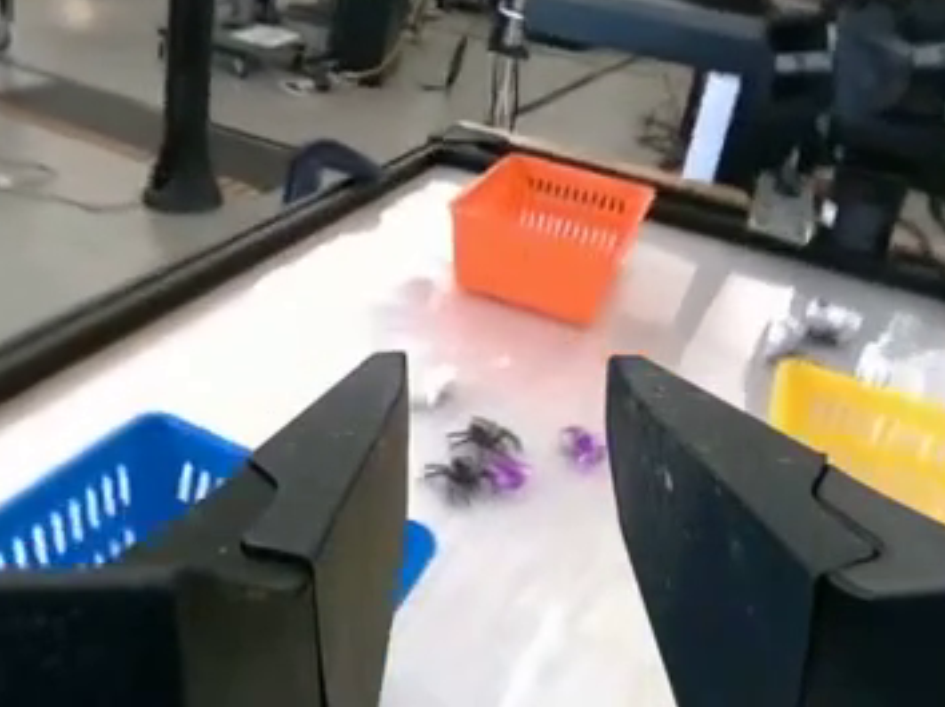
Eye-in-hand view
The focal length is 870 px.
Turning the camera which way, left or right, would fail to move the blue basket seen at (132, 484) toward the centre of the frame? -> right
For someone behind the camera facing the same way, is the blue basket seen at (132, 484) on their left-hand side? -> yes
